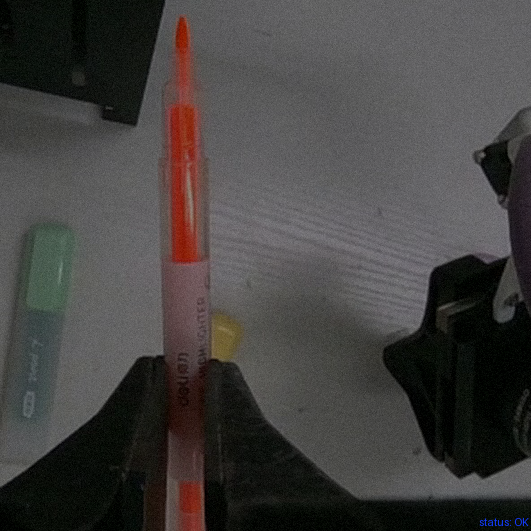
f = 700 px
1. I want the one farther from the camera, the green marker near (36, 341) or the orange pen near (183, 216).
the green marker
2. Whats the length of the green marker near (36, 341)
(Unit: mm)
approx. 121 mm
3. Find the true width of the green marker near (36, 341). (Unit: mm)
approx. 24 mm
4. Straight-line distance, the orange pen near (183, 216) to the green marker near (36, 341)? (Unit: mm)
approx. 234 mm
